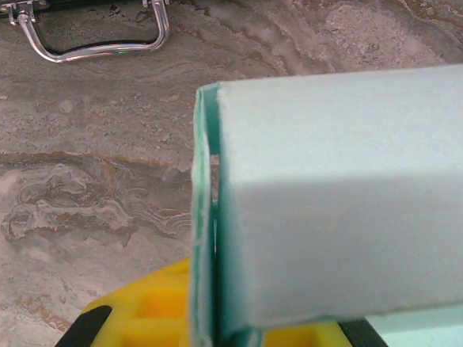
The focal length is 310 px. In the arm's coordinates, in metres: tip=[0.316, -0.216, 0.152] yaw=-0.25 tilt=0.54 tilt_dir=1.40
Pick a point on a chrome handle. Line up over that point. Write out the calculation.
Chrome handle: at (101, 49)
Where the gripper would land: (227, 221)
Error right in the picture ≈ -0.092 m
Error up in the picture ≈ 0.126 m
Picture right, in the arm's axes = (cos(yaw), sin(yaw)) = (cos(-0.25), sin(-0.25)) = (0.969, -0.247)
Picture up, in the arm's axes = (-sin(yaw), cos(yaw)) = (0.247, 0.969)
Move = error right × picture right + error up × picture up = -0.092 × (0.969, -0.247) + 0.126 × (0.247, 0.969) = (-0.058, 0.145) m
New position = tip + move = (0.316, -0.216) + (-0.058, 0.145) = (0.258, -0.071) m
Length of the move = √((-0.058)² + 0.145²) = 0.156 m
Lined up before moving (within 0.02 m)? 0.156 ≥ 0.02, so no
